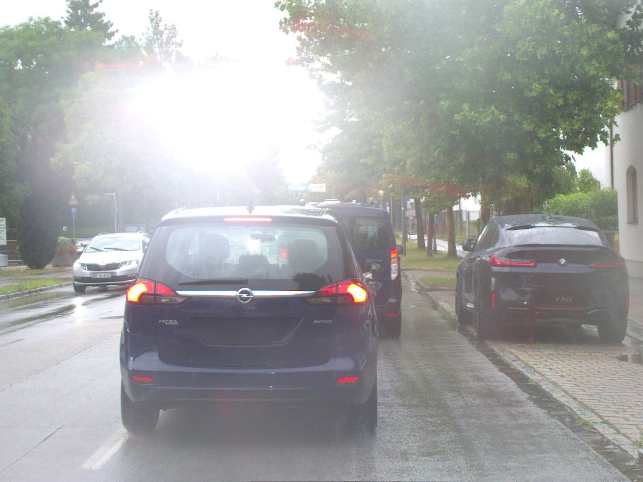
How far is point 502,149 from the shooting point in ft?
101

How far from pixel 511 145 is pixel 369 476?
68.4 feet

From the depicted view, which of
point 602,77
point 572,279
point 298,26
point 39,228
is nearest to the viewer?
point 572,279

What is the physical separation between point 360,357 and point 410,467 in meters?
0.80

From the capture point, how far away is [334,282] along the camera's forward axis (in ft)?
29.3

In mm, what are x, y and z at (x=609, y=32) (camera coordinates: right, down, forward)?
(6280, -4511, 29926)

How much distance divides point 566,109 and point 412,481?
69.8 ft

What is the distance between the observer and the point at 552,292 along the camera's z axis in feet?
55.1

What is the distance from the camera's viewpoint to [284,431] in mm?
8925

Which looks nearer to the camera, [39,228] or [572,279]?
[572,279]

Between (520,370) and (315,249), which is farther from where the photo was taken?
(520,370)

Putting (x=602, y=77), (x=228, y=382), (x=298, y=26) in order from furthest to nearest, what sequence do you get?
1. (x=298, y=26)
2. (x=602, y=77)
3. (x=228, y=382)

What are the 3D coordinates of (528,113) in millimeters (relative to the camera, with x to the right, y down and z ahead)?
(4333, -2655, 28820)

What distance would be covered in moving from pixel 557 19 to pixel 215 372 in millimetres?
19831

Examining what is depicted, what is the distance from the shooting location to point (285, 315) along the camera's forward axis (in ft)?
29.4

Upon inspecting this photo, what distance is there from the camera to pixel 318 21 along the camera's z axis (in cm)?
3043

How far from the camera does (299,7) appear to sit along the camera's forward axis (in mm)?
30118

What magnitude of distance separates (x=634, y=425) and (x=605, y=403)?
115 centimetres

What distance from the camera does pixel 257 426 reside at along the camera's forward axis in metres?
8.93

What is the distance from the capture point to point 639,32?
30.6 meters

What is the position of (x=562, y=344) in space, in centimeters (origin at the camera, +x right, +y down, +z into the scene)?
(305, 129, 1740)

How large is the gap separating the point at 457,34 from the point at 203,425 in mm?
20875

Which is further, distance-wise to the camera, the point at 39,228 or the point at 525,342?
the point at 39,228
